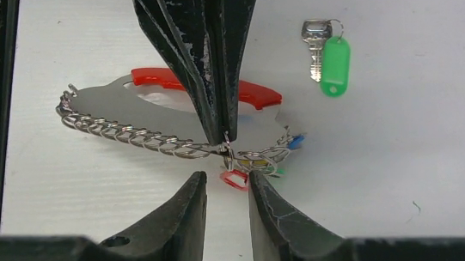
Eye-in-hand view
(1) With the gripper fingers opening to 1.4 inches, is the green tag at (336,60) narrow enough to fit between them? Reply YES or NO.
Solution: YES
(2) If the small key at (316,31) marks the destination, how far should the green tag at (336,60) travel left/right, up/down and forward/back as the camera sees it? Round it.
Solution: Left by 1 inch; up by 1 inch; forward by 0 inches
